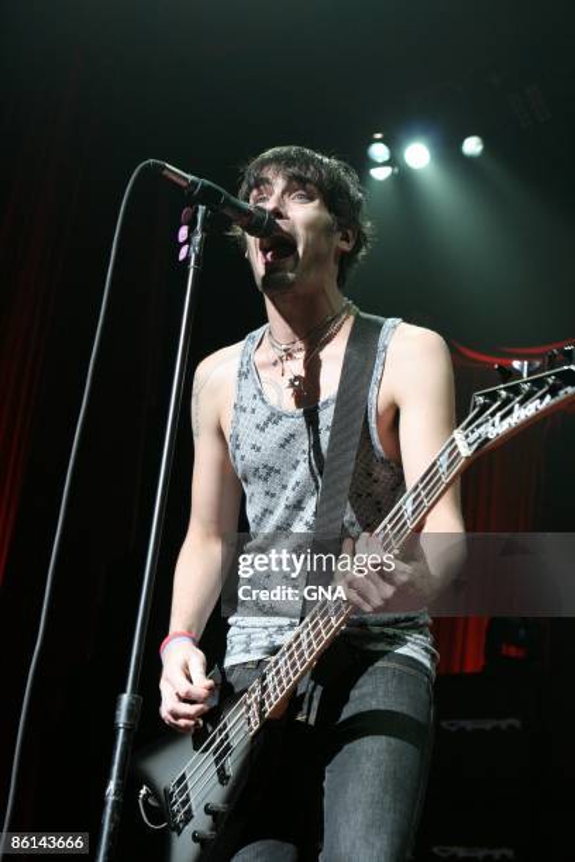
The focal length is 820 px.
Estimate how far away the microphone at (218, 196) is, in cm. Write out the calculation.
Opposite edges: (157, 168), (279, 229)
Physical span across the view: about 30.3 cm
Span in pixels = sqrt((279 - 157)^2 + (229 - 168)^2) = 136 px
Depth = focal length * physical span / span in pixels = 820 * 30.3 / 136 = 182.7 cm
